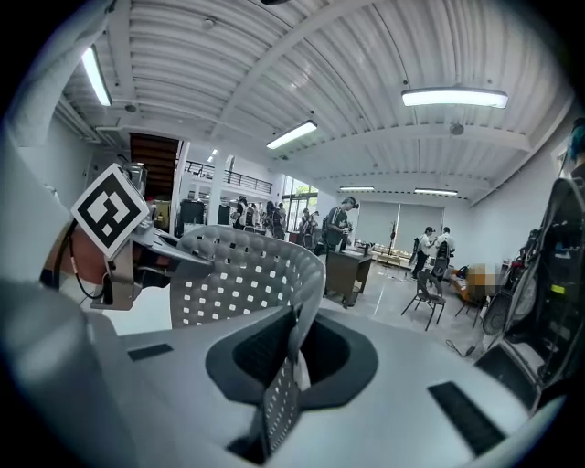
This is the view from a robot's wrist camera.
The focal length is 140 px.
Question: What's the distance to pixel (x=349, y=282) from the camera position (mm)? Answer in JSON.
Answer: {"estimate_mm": 1736}

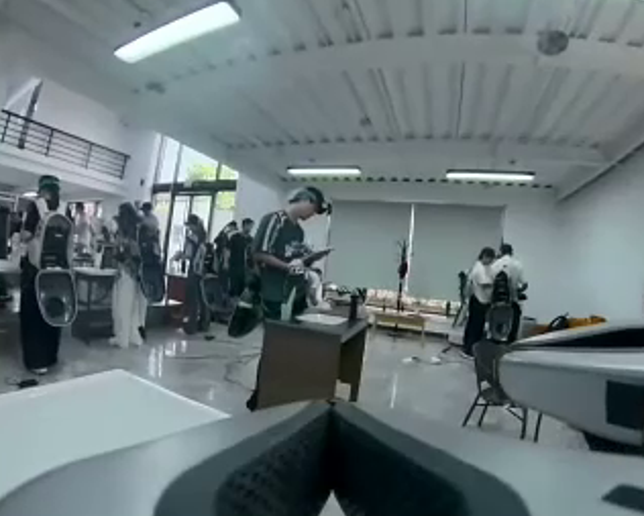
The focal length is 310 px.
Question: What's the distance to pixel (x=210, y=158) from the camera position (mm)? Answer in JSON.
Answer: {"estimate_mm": 4328}

